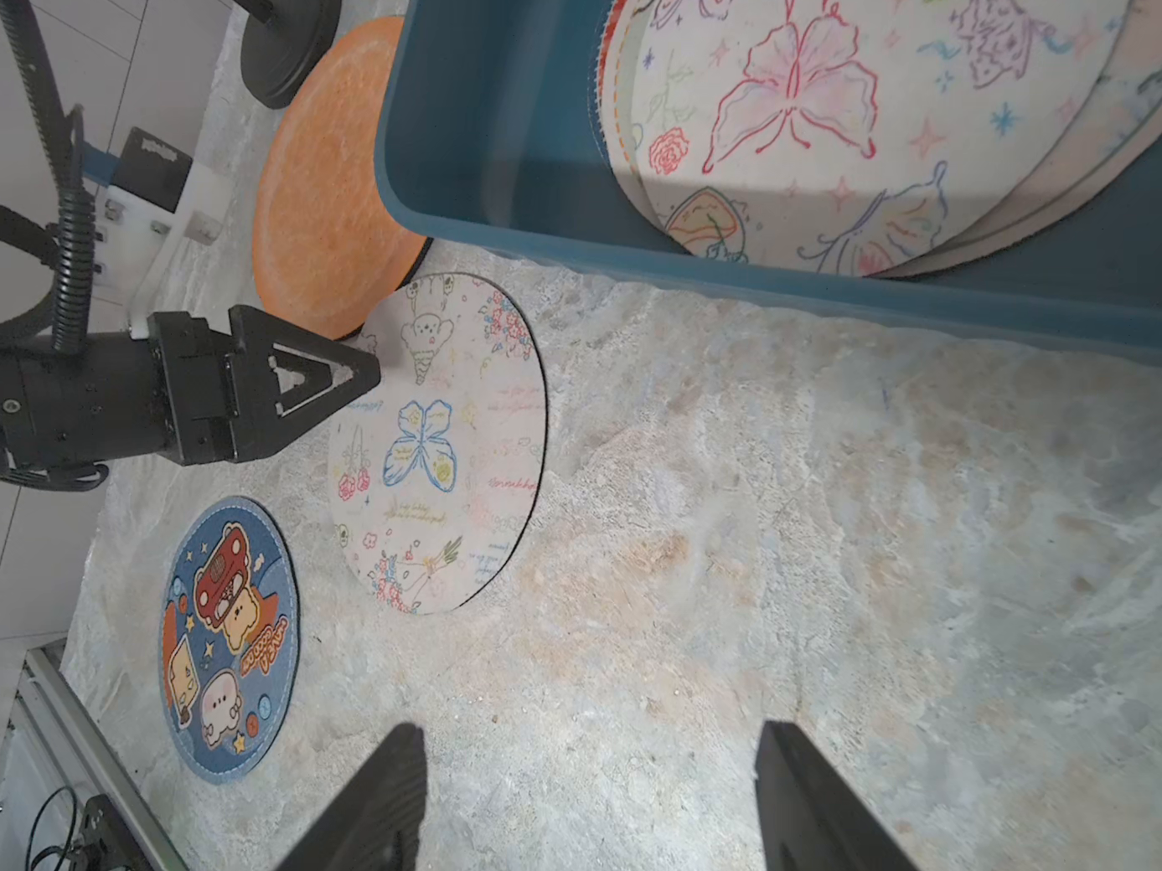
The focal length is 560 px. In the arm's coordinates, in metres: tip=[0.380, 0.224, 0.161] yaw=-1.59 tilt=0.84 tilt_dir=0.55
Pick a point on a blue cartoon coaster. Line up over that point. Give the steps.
Blue cartoon coaster: at (231, 623)
Spot straight below the gripper: (788, 637)
Error right in the picture ≈ -0.395 m
Error up in the picture ≈ -0.022 m, after correcting for the viewing angle (in raw pixels, the point is above the landing spot)
Picture right, in the arm's axes = (cos(yaw), sin(yaw)) = (cos(-1.59), sin(-1.59)) = (-0.019, -1.000)
Picture up, in the arm's axes = (-sin(yaw), cos(yaw)) = (1.000, -0.019)
Move = error right * picture right + error up * picture up = -0.395 * (-0.019, -1.000) + (-0.022) * (1.000, -0.019) = (-0.014, 0.395) m
Goal = tip + move = (0.380, 0.224) + (-0.014, 0.395) = (0.366, 0.619) m
Distance to move = sqrt((-0.014)^2 + 0.395^2) = 0.395 m
Lined up already (within 0.02 m)? 0.395 >= 0.02, so no
